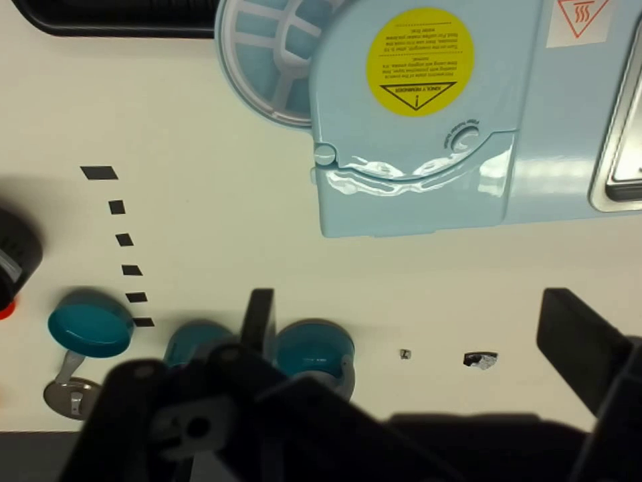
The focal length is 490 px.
estimated 3D distance, the point at column 594, row 436 to the yellow sticker at pixel column 420, row 62:
26.3 cm.
the point at column 507, row 397 to the small round button at pixel column 467, row 138 dist:
66.5 cm.
est. distance the point at column 562, row 343 to the point at column 634, row 280:
65.9 cm.
the point at column 184, row 152 distance from the point at column 15, row 49:
19.5 cm.
camera-to-point at column 638, row 333 distance:
76.3 cm.
the yellow sticker at pixel column 420, row 62 z distance from camera:
30.3 cm.
the point at column 15, row 49 depth:
50.0 cm.
the small round button at pixel column 467, row 138 z distance from camera:
33.0 cm.
